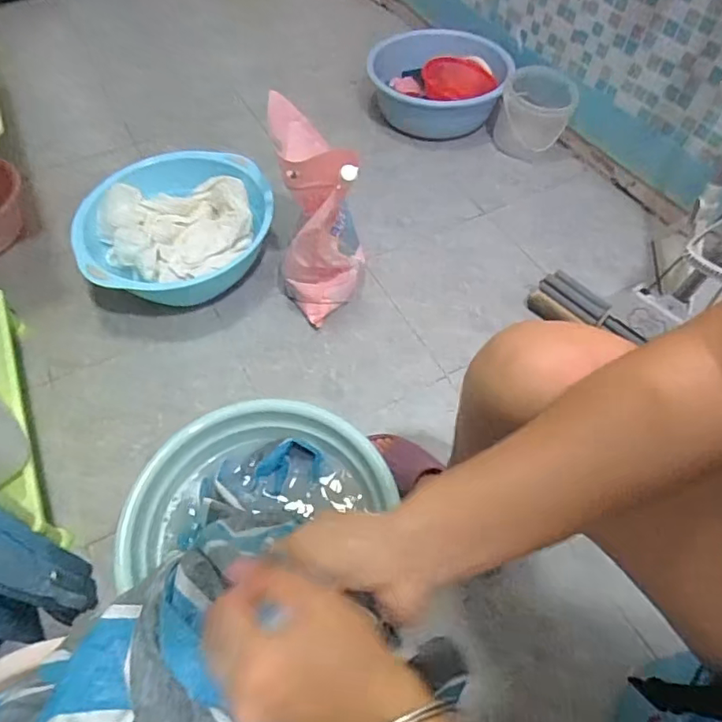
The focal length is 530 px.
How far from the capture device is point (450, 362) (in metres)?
0.945

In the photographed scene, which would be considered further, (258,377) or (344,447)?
(258,377)

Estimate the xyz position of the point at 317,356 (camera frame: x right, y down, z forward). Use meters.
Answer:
(-0.078, -0.009, 0.946)

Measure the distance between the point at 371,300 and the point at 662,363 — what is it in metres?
0.755

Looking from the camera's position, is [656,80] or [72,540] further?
[656,80]

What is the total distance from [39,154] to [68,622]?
1.146m

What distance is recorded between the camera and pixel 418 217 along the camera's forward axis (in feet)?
3.811

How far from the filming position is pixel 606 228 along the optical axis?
1.141m

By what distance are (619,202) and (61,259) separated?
46.87 inches

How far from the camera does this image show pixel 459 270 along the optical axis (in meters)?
1.083

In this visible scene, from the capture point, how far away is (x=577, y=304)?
94.8 centimetres

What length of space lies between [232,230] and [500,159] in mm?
678

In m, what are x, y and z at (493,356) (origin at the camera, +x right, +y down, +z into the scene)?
(0.101, -0.004, 0.413)

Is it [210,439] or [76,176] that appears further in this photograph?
[76,176]

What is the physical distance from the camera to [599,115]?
1.163 metres

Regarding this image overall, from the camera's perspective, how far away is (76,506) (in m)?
0.785

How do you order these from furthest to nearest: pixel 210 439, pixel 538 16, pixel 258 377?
pixel 538 16 → pixel 258 377 → pixel 210 439

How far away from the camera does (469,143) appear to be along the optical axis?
129.5 centimetres

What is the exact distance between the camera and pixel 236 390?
900 mm

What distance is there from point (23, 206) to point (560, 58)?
3.997ft

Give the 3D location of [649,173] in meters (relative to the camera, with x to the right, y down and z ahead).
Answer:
(0.596, -0.390, 1.108)

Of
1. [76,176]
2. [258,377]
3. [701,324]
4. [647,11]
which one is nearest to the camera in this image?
[701,324]
